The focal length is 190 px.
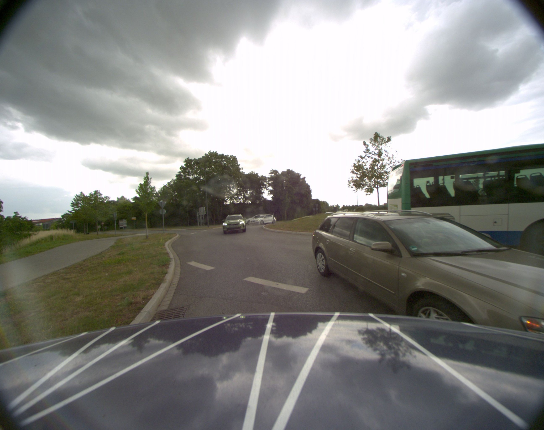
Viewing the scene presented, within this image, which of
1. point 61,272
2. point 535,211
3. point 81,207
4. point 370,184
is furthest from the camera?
point 81,207

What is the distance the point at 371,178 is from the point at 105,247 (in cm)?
2172

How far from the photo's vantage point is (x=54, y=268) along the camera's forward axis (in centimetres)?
686

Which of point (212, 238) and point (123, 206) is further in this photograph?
point (123, 206)

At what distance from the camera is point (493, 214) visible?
523cm

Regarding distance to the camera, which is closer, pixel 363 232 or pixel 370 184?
pixel 363 232

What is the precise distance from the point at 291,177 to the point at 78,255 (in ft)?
160

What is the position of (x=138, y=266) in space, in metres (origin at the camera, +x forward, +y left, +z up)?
(6.53, 4.60, -1.67)

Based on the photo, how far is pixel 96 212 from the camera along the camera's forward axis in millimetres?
24292

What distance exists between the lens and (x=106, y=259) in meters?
8.00

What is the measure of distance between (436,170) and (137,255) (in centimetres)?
1168

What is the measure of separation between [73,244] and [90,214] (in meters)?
12.5

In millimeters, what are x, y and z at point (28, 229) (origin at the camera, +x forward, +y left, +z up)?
(31430, 40316, -2086)

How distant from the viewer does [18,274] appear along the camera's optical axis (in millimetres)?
6326

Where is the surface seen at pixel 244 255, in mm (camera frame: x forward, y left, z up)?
(7632, 1144, -1536)

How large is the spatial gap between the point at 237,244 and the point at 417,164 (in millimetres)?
8373

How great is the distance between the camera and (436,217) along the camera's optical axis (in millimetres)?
5703

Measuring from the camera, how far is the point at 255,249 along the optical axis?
881 cm

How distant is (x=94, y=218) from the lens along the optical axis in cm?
2470

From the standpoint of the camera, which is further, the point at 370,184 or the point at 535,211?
the point at 370,184

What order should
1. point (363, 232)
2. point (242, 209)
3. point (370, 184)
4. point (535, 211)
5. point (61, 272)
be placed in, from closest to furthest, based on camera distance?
point (363, 232), point (535, 211), point (61, 272), point (370, 184), point (242, 209)

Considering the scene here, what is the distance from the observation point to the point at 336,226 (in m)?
4.07

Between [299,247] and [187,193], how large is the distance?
38316mm
